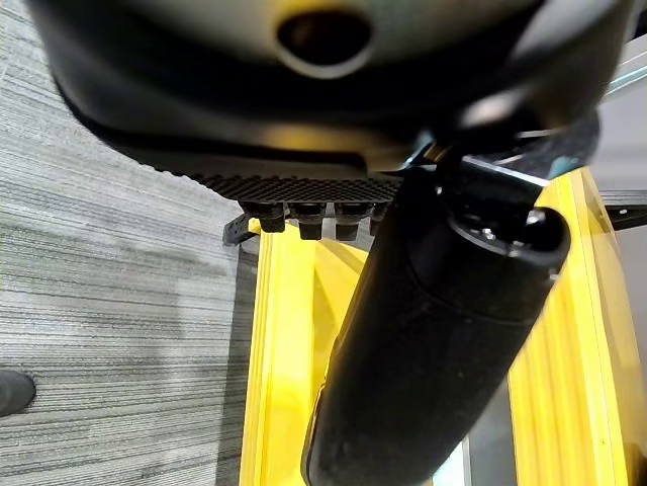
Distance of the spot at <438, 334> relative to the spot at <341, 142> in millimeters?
approx. 45 mm
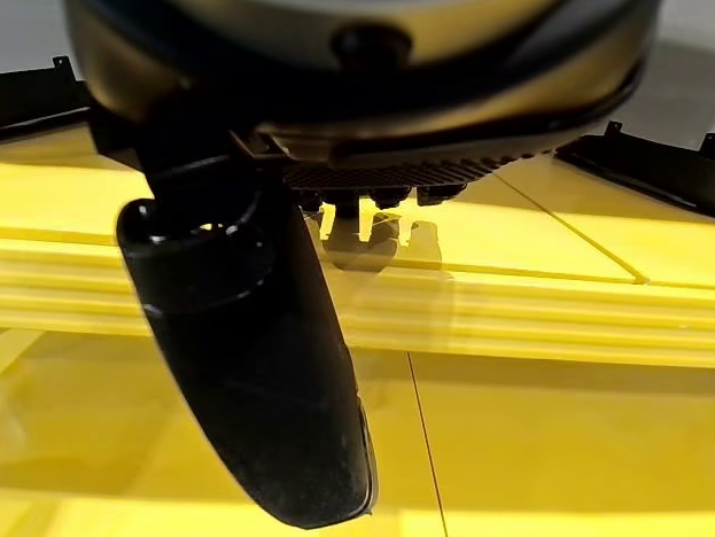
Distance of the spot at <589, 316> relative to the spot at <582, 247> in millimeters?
approx. 48 mm
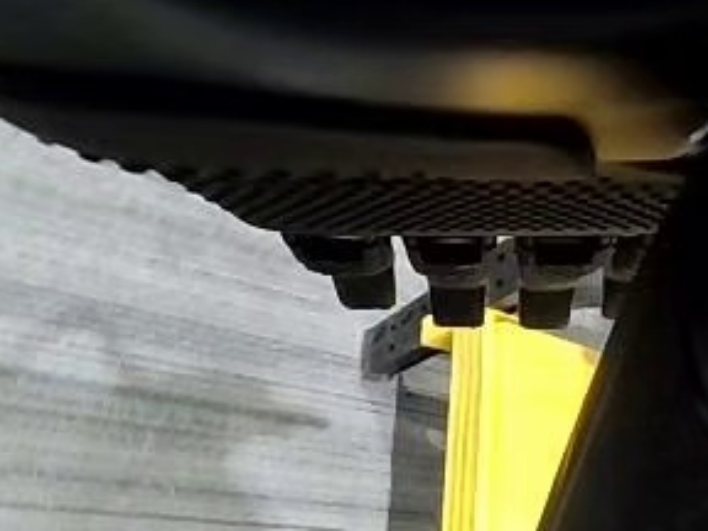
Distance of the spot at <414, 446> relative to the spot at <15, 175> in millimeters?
approx. 384 mm
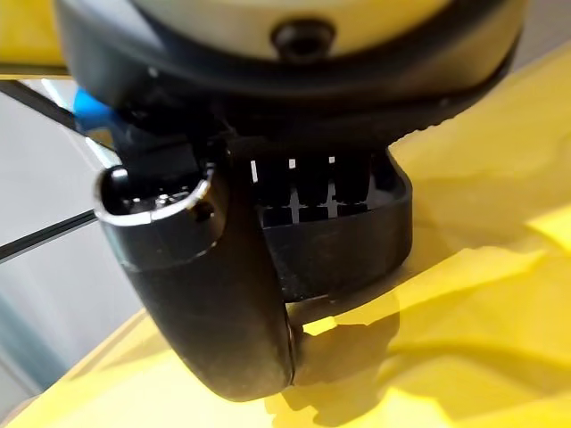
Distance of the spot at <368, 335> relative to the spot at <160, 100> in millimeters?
approx. 100 mm
